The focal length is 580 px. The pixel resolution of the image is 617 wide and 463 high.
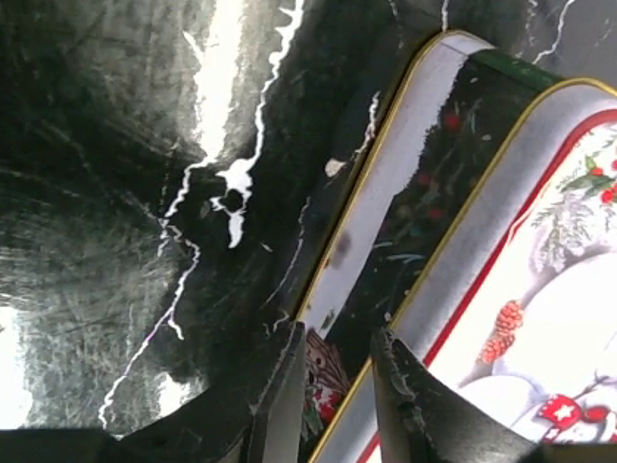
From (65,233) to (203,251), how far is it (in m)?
0.04

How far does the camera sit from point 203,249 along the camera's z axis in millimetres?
151

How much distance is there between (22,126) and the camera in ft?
0.35

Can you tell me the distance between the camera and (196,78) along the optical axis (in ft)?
0.40

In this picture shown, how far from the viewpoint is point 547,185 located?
12.1 centimetres

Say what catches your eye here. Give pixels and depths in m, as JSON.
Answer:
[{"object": "glossy table", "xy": [217, 65], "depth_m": 0.124}]

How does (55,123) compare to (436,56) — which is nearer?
(55,123)

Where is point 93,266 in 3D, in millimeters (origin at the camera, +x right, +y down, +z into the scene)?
(-49, 8, 133)

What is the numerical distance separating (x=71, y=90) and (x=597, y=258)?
12.2 centimetres

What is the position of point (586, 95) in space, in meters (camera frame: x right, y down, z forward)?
(0.059, -0.029, 0.119)

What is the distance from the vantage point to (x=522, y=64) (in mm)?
135

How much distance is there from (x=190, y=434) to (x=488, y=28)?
0.14 meters

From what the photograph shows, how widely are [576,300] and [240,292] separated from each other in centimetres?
9.2

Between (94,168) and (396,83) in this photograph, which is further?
(396,83)

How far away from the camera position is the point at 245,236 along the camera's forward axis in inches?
6.20

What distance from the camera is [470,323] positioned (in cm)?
13.5

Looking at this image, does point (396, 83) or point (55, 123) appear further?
point (396, 83)

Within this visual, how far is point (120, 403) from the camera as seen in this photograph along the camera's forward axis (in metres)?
0.16
